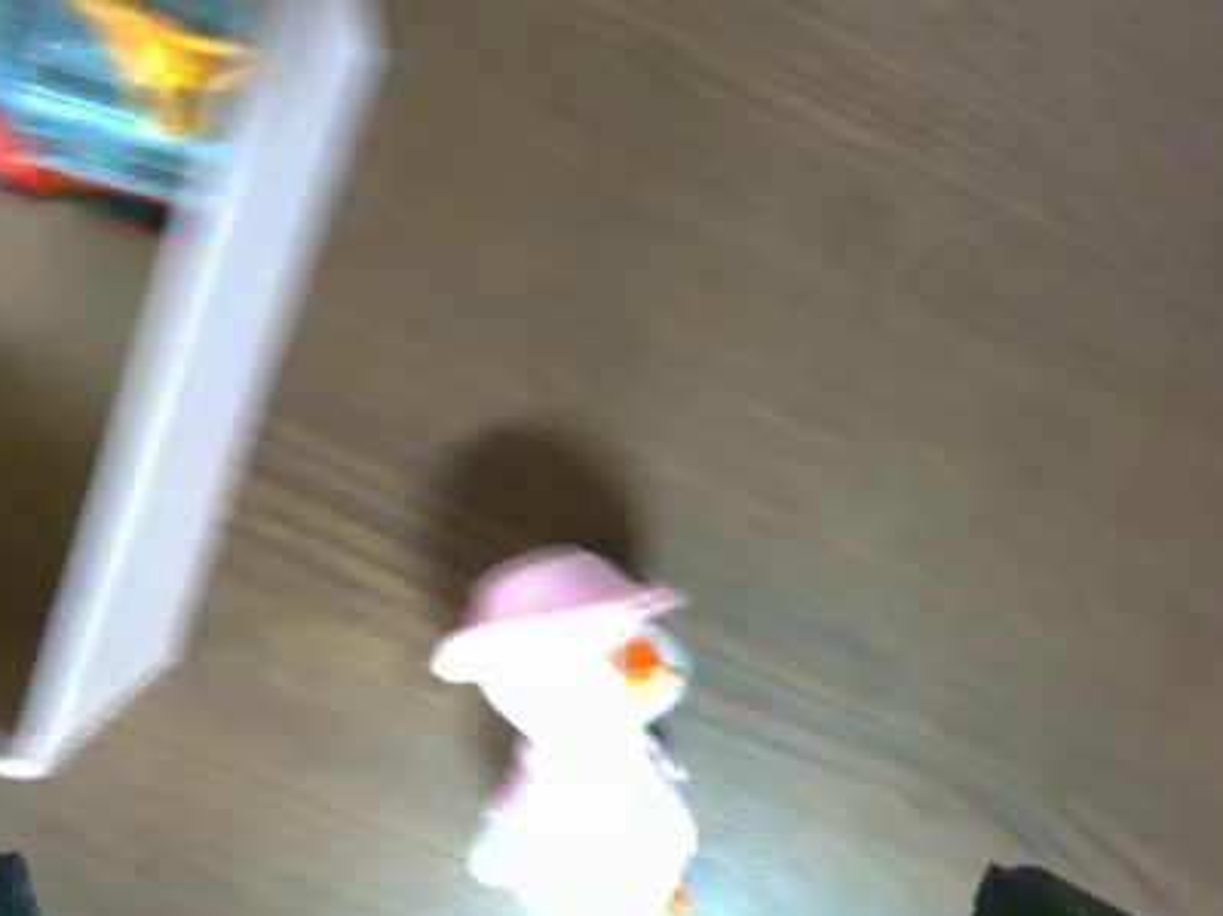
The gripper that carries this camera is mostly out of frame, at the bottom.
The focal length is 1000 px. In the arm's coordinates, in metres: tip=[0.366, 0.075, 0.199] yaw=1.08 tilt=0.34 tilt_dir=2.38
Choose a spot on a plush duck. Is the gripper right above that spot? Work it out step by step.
Plush duck: pixel (571, 660)
Where the gripper would land: (457, 593)
Gap right in the picture ≈ 0.028 m
Gap up in the picture ≈ -0.010 m
Picture right, in the arm's axes = (cos(yaw), sin(yaw)) = (cos(1.08), sin(1.08)) = (0.471, 0.882)
Picture up, in the arm's axes = (-sin(yaw), cos(yaw)) = (-0.882, 0.471)
Move = gap right × picture right + gap up × picture up = 0.028 × (0.471, 0.882) + (-0.010) × (-0.882, 0.471) = (0.022, 0.020) m
New position = tip + move = (0.366, 0.075) + (0.022, 0.020) = (0.388, 0.095) m
Distance to move = √(0.022² + 0.020²) = 0.030 m
Lined up (within 0.02 m)? 0.030 ≥ 0.02, so no
